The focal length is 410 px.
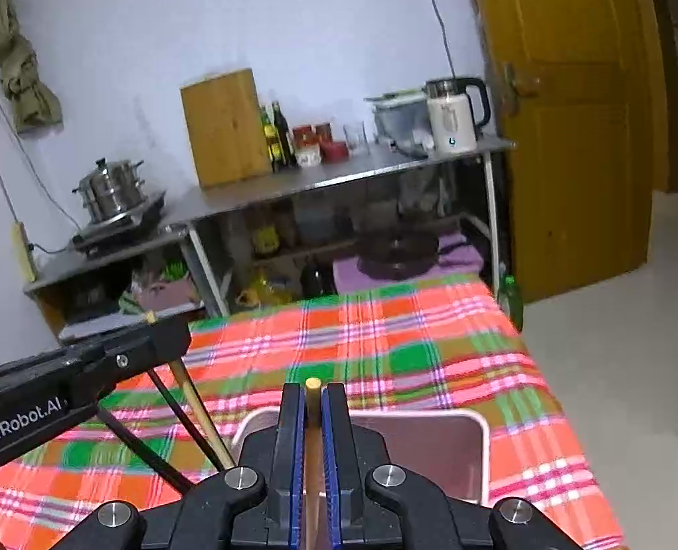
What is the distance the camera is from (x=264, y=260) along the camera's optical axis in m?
1.628

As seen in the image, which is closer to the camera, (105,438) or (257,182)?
(105,438)

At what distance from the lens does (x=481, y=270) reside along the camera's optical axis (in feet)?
4.750

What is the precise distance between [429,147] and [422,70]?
0.455 meters

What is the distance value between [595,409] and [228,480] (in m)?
1.376

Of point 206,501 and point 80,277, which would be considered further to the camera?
point 80,277

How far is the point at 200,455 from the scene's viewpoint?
0.388 meters

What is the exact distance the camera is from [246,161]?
1.537 meters

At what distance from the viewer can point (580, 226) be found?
1481 mm

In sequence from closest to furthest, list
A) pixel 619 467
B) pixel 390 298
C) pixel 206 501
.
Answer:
pixel 206 501 < pixel 390 298 < pixel 619 467

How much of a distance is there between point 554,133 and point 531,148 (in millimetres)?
122

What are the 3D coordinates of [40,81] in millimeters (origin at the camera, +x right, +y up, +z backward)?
(-1295, 891, -1307)

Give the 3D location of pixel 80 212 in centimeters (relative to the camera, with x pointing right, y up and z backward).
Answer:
(-115.3, 29.6, -156.6)

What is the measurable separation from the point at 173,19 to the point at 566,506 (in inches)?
72.02

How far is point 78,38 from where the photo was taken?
4.170 ft

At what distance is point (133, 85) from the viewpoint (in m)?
1.413

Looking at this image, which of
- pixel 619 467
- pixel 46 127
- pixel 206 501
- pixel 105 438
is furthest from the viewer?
pixel 46 127

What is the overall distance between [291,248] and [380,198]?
41.1cm

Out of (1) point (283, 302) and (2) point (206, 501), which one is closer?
(2) point (206, 501)

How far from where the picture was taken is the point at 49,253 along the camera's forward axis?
1.399 m

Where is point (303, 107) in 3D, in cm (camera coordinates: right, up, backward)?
(-13.4, 66.8, -153.5)

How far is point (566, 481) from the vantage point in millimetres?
267

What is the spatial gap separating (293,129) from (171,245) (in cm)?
66.5
